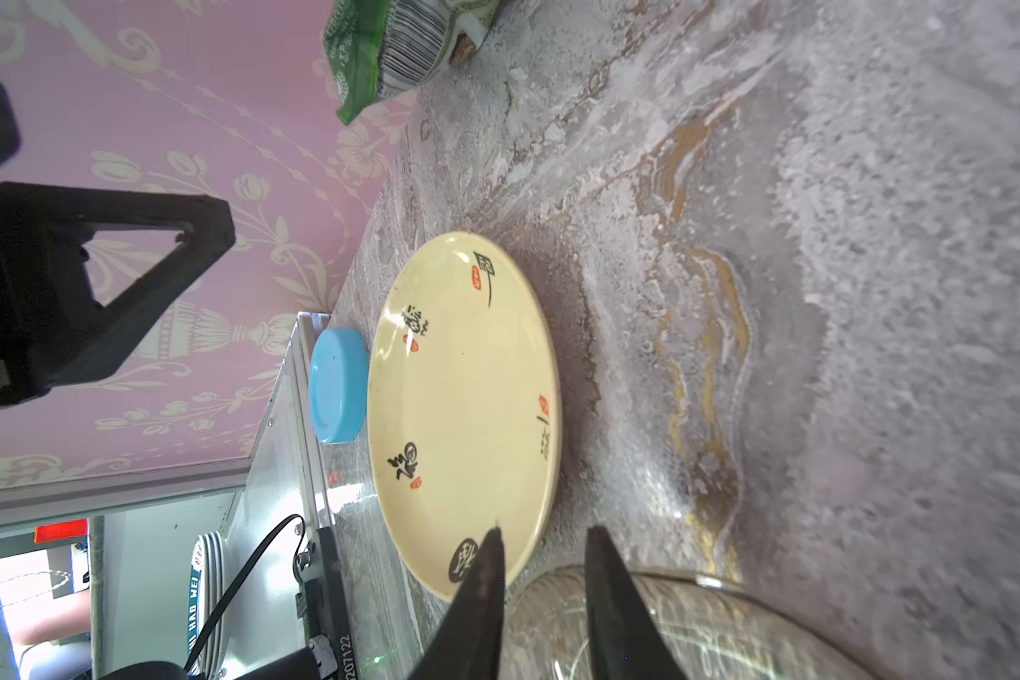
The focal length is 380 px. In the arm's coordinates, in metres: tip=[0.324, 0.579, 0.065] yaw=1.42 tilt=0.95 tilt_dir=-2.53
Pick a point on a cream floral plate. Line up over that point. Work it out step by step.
Cream floral plate: at (462, 416)
Spot straight below the gripper: (628, 512)
Error right in the image ≈ -0.093 m
Error up in the image ≈ 0.025 m
Image right, in the arm's axes = (cos(yaw), sin(yaw)) = (cos(1.42), sin(1.42)) = (0.150, 0.989)
Image up, in the arm's axes = (-sin(yaw), cos(yaw)) = (-0.989, 0.150)
Move = error right * image right + error up * image up = -0.093 * (0.150, 0.989) + 0.025 * (-0.989, 0.150) = (-0.039, -0.088) m
New position = tip + move = (0.324, 0.579) + (-0.039, -0.088) = (0.285, 0.491) m
Distance to move = sqrt((-0.039)^2 + (-0.088)^2) = 0.096 m
Lined up already (within 0.02 m)? 0.096 >= 0.02, so no
